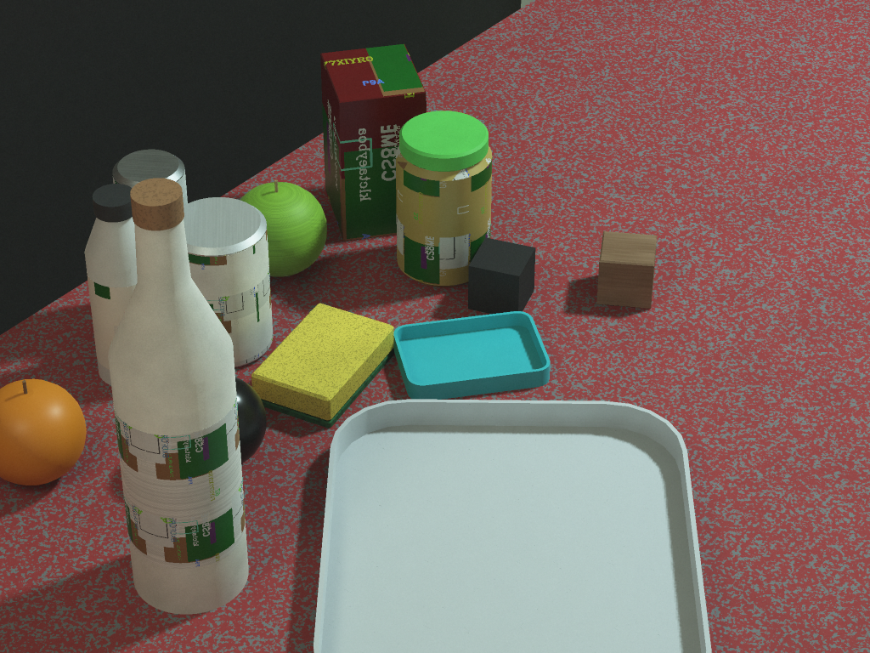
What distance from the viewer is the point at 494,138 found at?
186.3 centimetres

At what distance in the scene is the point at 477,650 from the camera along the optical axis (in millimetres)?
1362

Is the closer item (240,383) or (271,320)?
(240,383)

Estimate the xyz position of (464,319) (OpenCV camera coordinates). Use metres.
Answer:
(0.022, -0.005, 1.626)

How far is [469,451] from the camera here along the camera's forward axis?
1.52 metres

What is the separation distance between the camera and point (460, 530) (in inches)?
57.21

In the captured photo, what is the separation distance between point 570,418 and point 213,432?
32.2 cm

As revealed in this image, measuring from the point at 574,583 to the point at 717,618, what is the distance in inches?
3.76

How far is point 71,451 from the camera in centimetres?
147.0

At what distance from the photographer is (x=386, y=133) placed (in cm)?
168.4

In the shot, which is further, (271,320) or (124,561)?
(271,320)

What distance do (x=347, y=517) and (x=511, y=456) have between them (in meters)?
0.13

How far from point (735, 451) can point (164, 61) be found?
0.81 m

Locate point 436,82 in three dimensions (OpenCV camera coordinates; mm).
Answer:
(1, -221, 1940)

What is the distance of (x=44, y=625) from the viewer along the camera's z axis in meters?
1.38

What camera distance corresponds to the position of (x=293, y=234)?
5.420 ft

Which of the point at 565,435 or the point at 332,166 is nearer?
the point at 565,435
